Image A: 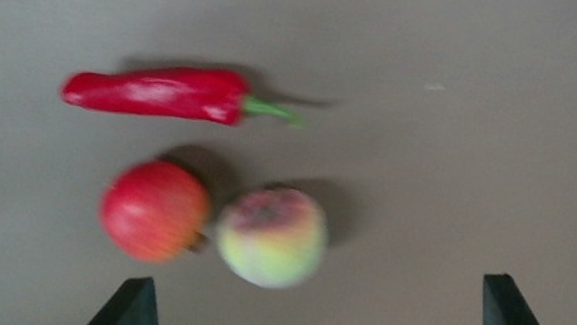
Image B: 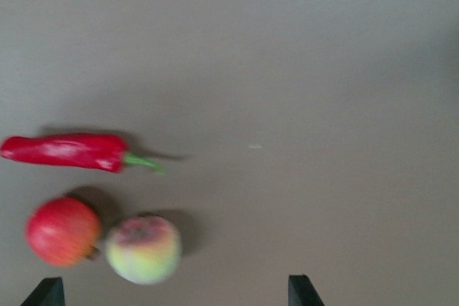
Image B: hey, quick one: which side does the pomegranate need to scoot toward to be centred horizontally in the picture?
Right

